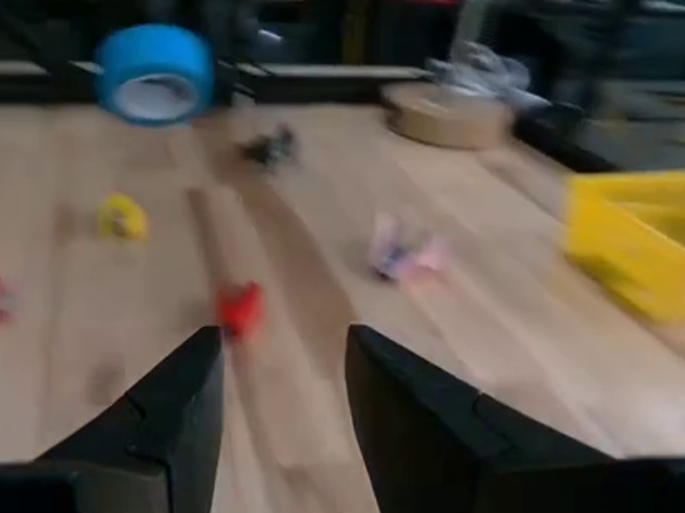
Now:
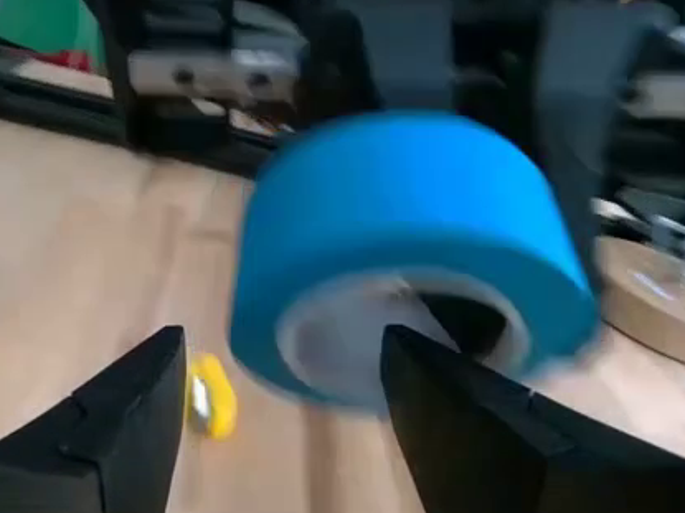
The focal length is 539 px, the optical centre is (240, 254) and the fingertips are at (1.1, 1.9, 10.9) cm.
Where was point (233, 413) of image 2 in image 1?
[145, 223]
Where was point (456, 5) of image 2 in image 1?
out of view
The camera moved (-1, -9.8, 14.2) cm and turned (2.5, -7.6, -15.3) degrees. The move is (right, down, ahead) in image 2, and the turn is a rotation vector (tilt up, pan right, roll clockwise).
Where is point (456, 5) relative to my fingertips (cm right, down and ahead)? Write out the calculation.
In image 1: out of view, so can't triangulate
Depth by eye ≈ 14.2 cm
Right of the camera = (x − centre x) × depth ÷ focal length = (456 − 240) × 14.2 ÷ 539 = 5.7 cm
Down from the camera = (y − centre y) × depth ÷ focal length = (5 − 254) × 14.2 ÷ 539 = -6.6 cm
Offset = (right, down, depth) − fingertips = (5.7, -6.6, 14.2) − (1.1, 1.9, 10.9) = (4.6, -8.5, 3.3) cm
Between the fingers? no
